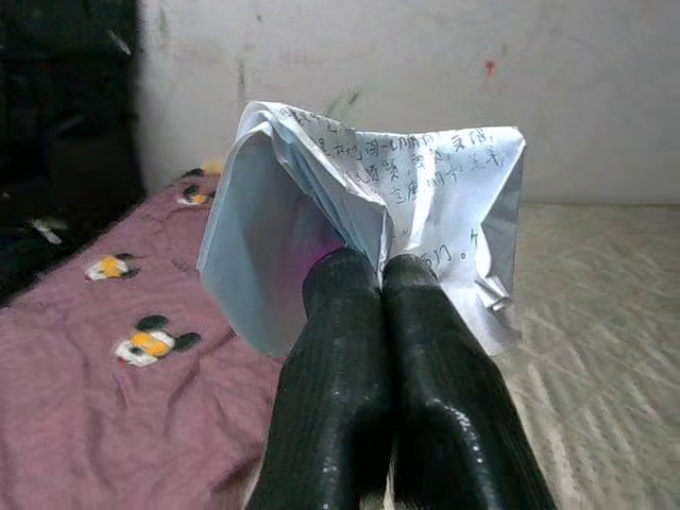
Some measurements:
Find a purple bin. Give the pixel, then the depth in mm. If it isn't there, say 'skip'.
skip
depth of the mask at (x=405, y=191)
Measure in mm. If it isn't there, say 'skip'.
skip
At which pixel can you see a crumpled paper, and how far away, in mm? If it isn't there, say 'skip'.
(x=372, y=203), 102 mm
